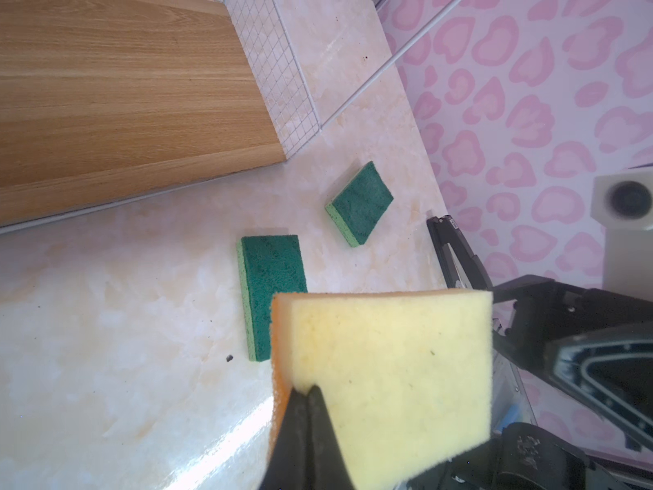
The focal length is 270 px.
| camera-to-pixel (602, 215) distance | 19.8 centimetres |
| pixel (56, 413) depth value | 17.3 centimetres |
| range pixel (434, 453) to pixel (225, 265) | 22.1 centimetres |
